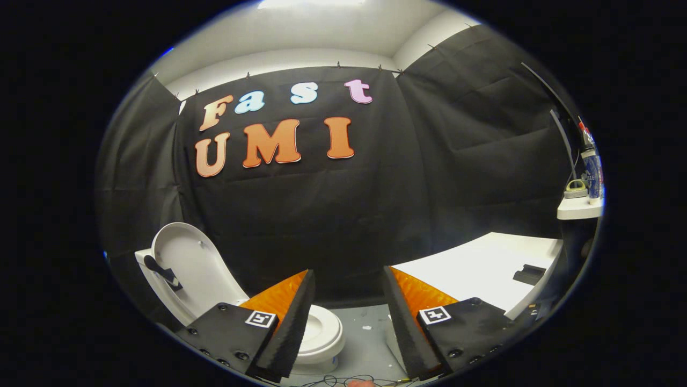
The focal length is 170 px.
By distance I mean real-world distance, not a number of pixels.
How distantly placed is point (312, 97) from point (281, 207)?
0.992 meters

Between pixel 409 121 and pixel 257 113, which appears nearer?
pixel 257 113

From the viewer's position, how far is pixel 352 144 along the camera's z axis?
1177 millimetres

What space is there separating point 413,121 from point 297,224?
1.288 m

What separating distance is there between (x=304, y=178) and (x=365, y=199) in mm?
453

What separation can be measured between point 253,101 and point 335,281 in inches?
71.14

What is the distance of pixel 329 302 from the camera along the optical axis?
1234 mm

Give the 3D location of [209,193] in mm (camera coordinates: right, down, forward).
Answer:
(-1094, -33, 1024)

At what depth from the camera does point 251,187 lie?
3.555ft

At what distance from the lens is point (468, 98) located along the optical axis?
747mm

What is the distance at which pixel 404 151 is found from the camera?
4.006ft

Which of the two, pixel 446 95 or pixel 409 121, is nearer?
pixel 446 95

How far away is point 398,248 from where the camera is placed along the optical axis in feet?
4.129

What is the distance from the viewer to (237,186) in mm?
1063

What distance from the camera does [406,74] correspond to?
1146mm

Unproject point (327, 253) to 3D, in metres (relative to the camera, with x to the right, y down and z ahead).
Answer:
(-0.155, 0.471, 1.193)

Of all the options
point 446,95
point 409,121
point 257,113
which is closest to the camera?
point 446,95
